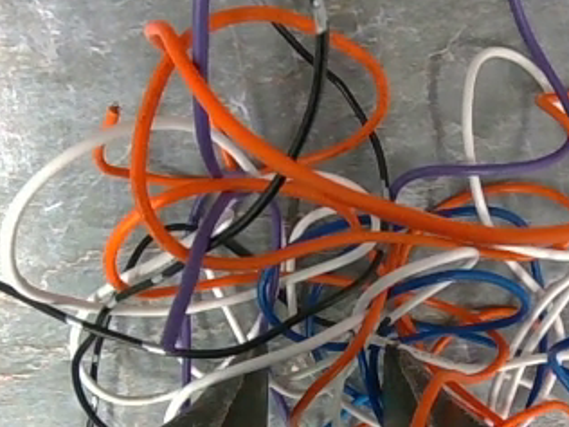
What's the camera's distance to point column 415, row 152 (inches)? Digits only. 5.9
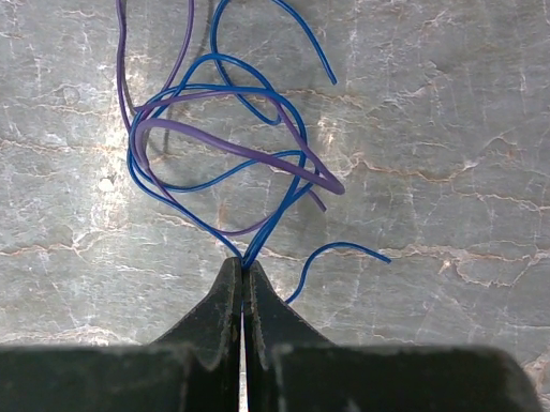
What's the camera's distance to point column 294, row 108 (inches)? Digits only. 6.9
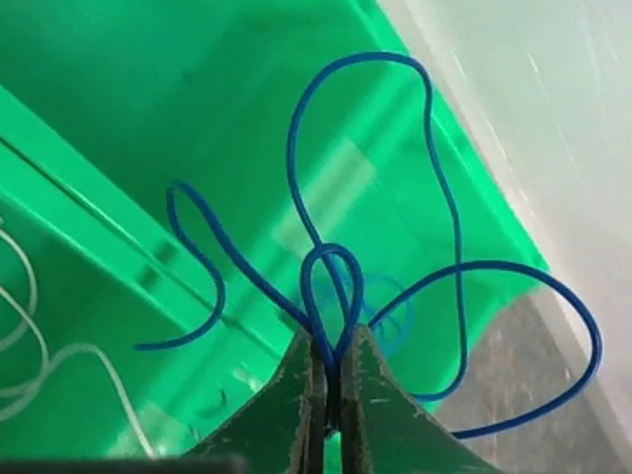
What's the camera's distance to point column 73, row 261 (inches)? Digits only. 10.6
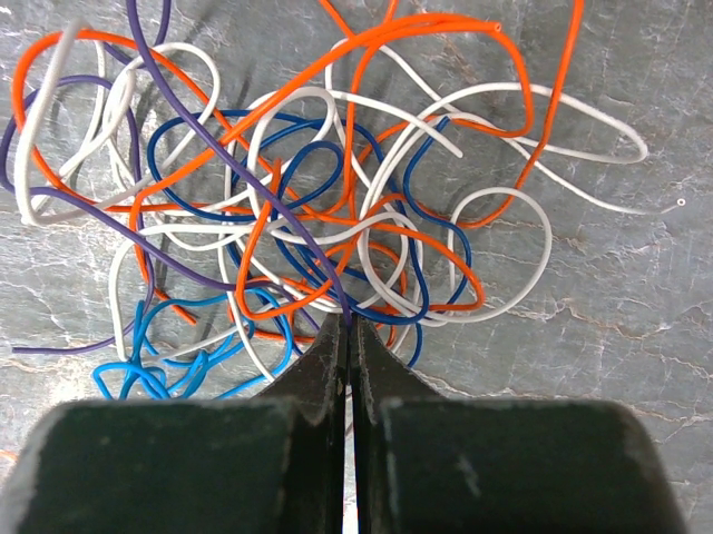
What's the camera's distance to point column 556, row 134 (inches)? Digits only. 5.8
